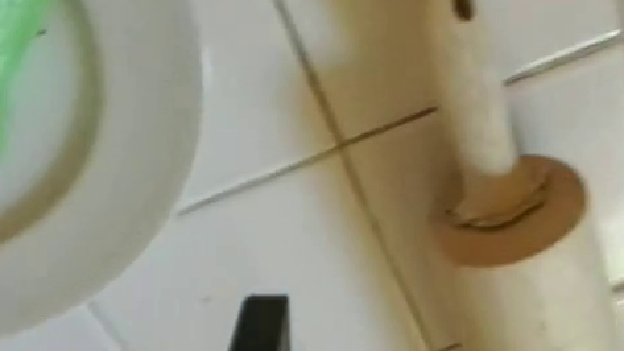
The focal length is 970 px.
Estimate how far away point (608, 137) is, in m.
0.349
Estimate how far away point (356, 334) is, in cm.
39.0
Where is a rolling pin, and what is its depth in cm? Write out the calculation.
Position in the image: (513, 221)
Endpoints: (446, 263), (596, 231)
Size in the image = √((596 − 446)² + (263 − 231)²) = 153 px
Actual size ≈ 5.2 cm
Depth = focal length × actual size ÷ size in the image = 970 × 5.2 ÷ 153 = 33.0 cm
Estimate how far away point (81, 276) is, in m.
0.333
